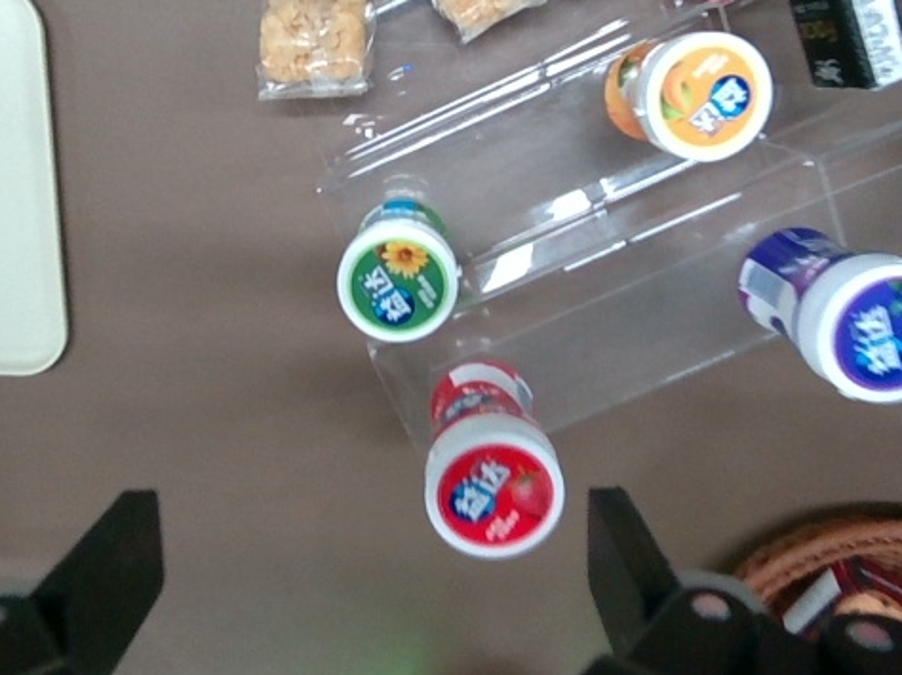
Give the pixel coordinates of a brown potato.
I can't spot any brown potato.
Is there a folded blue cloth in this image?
no
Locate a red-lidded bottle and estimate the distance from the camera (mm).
(495, 482), 284 mm
